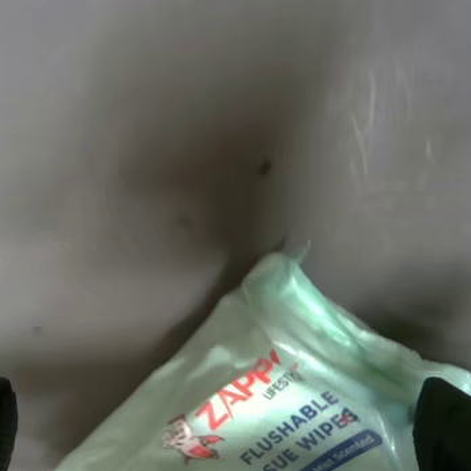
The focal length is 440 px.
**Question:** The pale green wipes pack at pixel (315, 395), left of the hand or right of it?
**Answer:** right

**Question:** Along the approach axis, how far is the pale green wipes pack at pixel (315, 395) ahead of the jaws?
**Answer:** ~0.2 inches

